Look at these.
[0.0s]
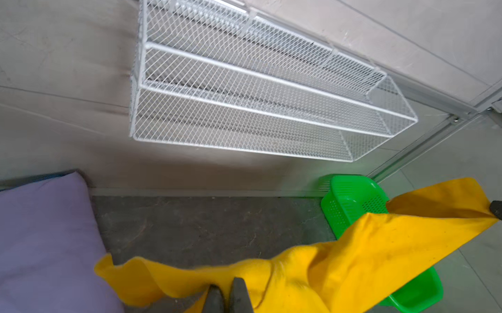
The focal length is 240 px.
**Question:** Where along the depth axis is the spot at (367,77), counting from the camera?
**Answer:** 0.445 m.

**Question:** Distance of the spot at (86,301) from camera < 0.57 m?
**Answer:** Yes.

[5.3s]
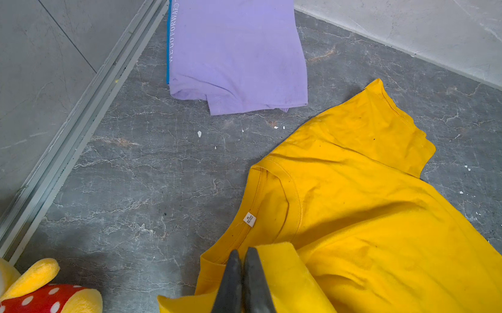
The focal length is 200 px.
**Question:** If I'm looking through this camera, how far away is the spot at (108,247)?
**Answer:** 0.265 m.

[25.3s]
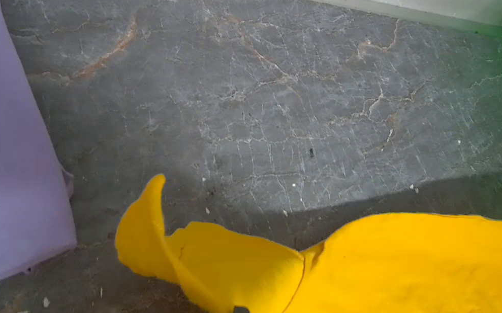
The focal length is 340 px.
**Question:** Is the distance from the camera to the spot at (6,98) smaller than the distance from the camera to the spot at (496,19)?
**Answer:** Yes.

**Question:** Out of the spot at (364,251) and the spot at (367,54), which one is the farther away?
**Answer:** The spot at (367,54).

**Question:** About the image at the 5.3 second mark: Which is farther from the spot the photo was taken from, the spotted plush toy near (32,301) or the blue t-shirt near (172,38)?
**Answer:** The blue t-shirt.

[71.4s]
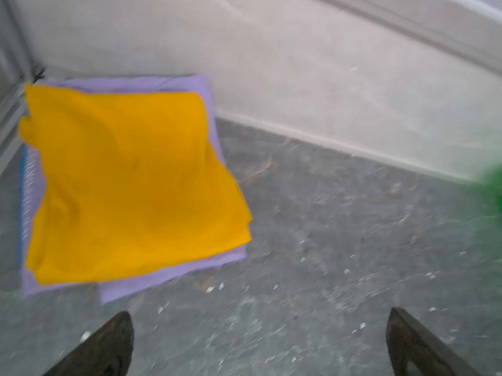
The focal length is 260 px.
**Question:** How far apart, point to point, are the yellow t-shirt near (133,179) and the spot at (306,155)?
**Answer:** 0.301 m.

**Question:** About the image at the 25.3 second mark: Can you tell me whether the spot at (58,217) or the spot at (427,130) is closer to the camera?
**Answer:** The spot at (58,217).

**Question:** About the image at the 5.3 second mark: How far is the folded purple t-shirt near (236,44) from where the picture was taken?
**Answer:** 0.331 m.

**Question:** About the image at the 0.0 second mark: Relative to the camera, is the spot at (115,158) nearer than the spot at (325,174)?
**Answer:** Yes.

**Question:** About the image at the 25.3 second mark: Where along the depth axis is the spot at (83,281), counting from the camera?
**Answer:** 0.226 m.

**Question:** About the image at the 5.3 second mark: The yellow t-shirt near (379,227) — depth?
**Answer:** 0.311 m.

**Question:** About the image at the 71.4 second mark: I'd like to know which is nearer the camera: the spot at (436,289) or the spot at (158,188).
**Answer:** The spot at (158,188).

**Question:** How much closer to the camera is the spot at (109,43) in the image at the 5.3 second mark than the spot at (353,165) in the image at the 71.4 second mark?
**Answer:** 0.126 m.

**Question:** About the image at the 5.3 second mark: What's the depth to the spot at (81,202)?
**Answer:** 0.274 m.

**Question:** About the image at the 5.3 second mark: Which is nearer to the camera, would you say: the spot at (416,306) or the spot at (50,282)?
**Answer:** The spot at (50,282).

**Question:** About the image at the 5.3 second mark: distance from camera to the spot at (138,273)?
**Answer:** 0.264 m.

